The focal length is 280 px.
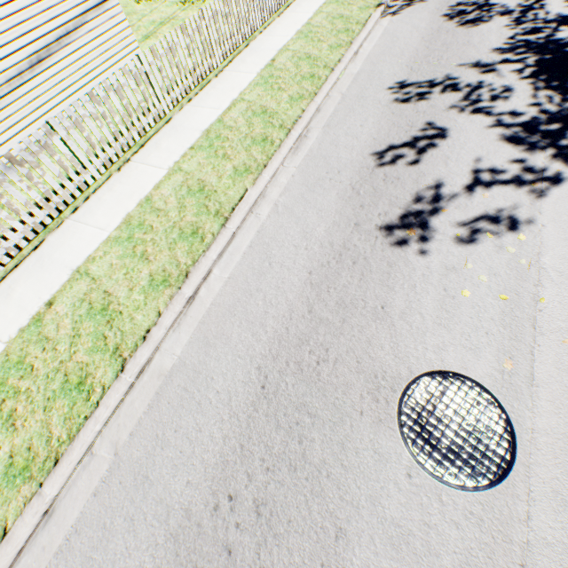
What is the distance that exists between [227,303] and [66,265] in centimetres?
299

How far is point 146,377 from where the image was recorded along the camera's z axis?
12.3 feet

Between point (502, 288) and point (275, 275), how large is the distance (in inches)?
121

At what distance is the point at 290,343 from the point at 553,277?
3570mm

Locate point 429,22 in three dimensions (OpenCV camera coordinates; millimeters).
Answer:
(4149, -7427, 8070)

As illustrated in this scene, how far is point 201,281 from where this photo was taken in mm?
4406

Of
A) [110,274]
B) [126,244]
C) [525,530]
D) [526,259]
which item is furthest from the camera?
[126,244]

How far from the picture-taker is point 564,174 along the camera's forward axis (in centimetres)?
461

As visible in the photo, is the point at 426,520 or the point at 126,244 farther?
the point at 126,244

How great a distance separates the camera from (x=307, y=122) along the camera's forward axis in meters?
6.23

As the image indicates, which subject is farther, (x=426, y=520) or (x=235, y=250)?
(x=235, y=250)

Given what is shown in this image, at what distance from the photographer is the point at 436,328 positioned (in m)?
3.59

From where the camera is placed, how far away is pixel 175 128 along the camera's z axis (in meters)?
6.64

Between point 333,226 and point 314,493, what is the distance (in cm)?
357

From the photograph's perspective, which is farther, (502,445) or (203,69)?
(203,69)

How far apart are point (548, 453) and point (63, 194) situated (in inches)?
322

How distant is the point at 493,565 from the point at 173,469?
3151 mm

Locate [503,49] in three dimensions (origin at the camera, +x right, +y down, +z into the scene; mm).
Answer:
(5281, -5644, 6828)

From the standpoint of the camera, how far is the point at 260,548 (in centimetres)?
272

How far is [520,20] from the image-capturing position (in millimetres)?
7453

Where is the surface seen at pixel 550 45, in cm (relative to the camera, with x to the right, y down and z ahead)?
(625, -558, 665)

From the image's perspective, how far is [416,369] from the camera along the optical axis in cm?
337

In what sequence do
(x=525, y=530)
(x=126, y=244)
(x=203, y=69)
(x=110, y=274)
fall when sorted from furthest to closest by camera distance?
(x=203, y=69)
(x=126, y=244)
(x=110, y=274)
(x=525, y=530)
